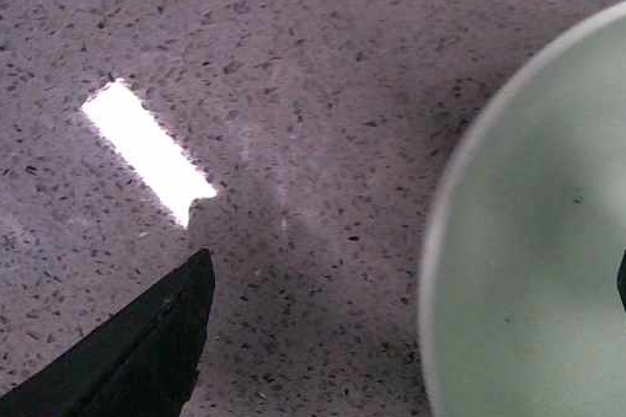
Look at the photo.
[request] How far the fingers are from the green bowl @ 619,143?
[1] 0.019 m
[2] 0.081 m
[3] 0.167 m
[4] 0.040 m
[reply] [2] 0.081 m
